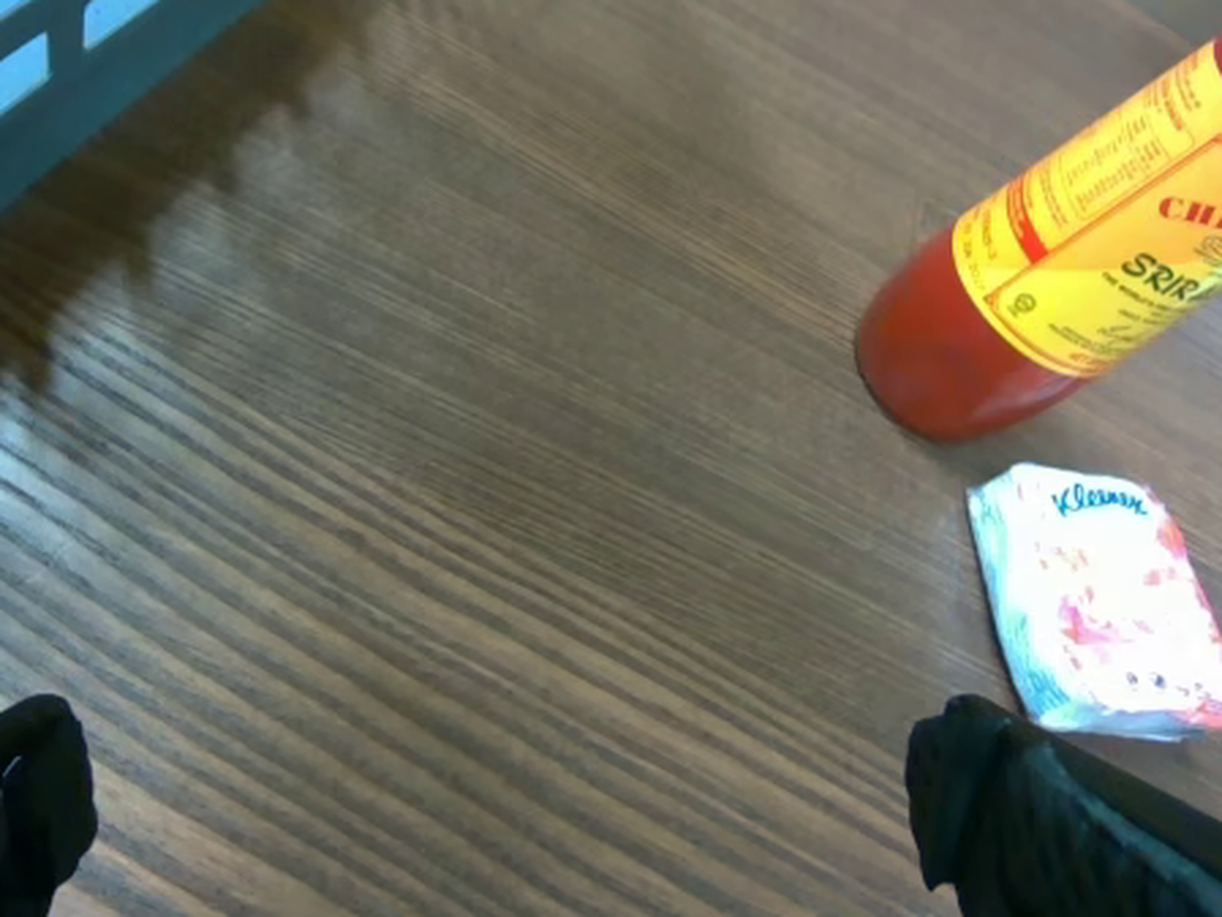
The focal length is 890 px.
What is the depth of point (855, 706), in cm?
23.0
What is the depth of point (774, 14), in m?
0.377
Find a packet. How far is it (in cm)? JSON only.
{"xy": [1114, 646], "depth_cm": 23.5}
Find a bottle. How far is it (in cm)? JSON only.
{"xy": [1198, 178], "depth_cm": 19.7}
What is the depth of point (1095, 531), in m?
0.251
